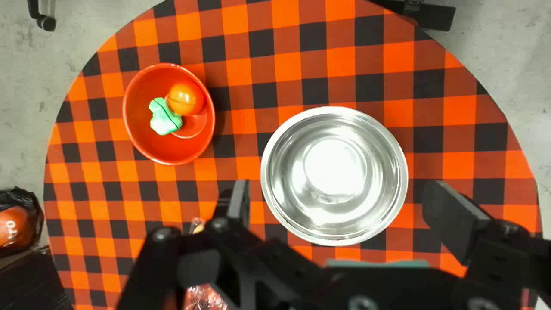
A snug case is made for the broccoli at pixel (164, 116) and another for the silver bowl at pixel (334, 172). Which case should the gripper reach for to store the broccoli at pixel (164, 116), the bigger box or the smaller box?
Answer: the smaller box
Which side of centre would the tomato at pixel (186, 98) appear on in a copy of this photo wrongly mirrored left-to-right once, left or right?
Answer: right
